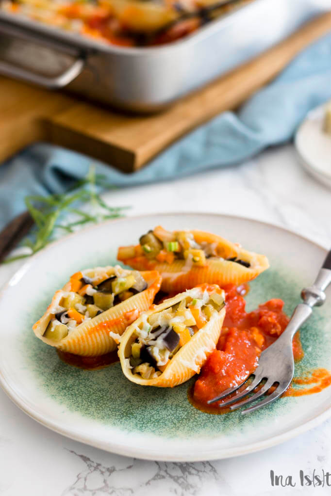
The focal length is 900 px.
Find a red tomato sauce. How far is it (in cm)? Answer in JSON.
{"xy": [239, 346], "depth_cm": 40.4}
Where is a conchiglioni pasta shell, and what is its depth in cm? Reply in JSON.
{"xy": [209, 272], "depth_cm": 42.7}
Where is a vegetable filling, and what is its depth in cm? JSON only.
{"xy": [175, 248], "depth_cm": 42.9}
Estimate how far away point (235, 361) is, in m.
0.396
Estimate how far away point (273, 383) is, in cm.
38.9
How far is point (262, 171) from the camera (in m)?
0.595
